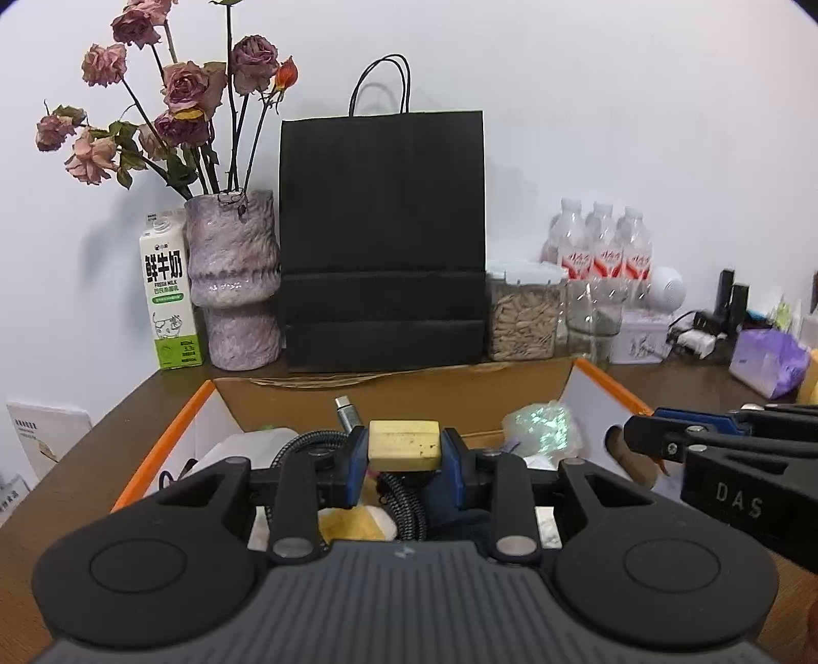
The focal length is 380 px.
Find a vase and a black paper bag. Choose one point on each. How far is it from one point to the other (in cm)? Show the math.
Vase: pixel (234, 285), depth ≈ 45.0 cm
Black paper bag: pixel (383, 240), depth ≈ 45.4 cm
Gap in the image plane ≈ 19.7 cm
Depth gap = 45.4 - 45.0 = 0.4 cm
Distance = sqrt(gap in the image plane^2 + depth gap^2) = sqrt(19.7^2 + 0.4^2) = 19.7 cm
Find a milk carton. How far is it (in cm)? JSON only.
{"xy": [168, 297], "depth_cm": 47.6}
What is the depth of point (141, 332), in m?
0.59
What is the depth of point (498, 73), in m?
0.47
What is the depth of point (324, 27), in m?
0.44
